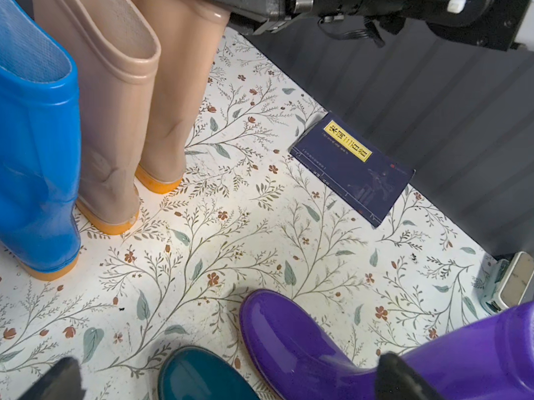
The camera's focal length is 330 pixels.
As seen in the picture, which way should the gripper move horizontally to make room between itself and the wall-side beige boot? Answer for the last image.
Right.

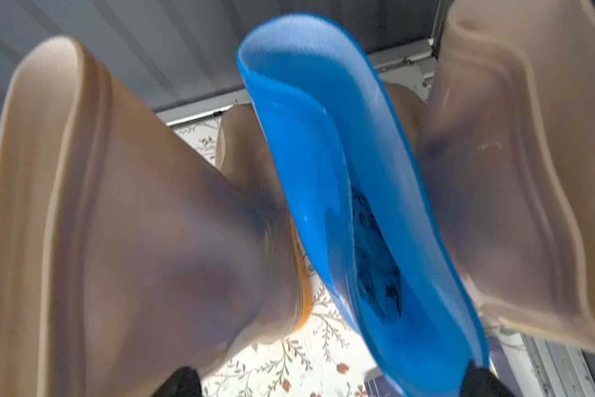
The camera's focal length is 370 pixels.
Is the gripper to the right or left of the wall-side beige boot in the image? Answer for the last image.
Left.

